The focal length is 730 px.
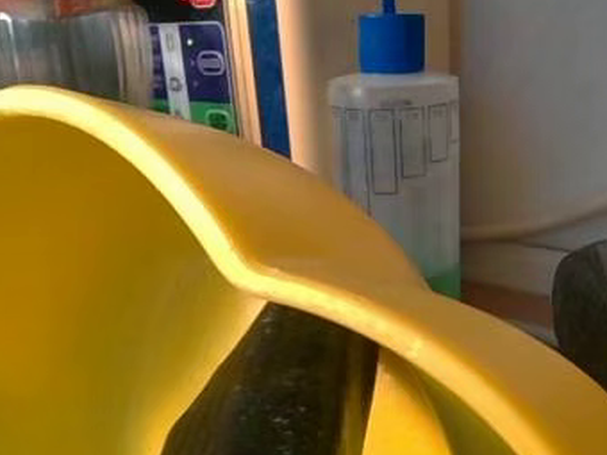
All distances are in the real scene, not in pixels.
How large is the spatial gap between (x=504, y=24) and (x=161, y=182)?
439 mm

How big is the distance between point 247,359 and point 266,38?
0.303m

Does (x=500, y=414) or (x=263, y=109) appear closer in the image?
(x=500, y=414)

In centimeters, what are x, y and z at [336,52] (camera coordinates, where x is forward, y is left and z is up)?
(35.0, -1.7, 8.5)

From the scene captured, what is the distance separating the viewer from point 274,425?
6.2cm

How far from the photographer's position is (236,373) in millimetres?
68

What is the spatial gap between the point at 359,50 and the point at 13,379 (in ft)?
0.767

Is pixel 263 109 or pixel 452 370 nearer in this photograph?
pixel 452 370

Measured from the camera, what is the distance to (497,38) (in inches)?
18.39

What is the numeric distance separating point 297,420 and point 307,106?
0.299 metres

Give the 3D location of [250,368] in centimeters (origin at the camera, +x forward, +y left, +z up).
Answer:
(6.8, 0.5, -1.3)

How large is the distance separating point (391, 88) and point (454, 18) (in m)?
0.196

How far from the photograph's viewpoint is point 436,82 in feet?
1.046

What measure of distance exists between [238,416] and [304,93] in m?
0.299

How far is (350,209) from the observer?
92mm

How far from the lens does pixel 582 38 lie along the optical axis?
0.432 metres

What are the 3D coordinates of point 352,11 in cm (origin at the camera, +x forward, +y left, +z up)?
(35.5, -2.5, 10.7)

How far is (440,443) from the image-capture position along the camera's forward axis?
11.0 centimetres

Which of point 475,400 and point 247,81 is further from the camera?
point 247,81

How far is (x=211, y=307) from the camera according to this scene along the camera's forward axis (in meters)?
0.145

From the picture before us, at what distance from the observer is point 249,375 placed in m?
0.067
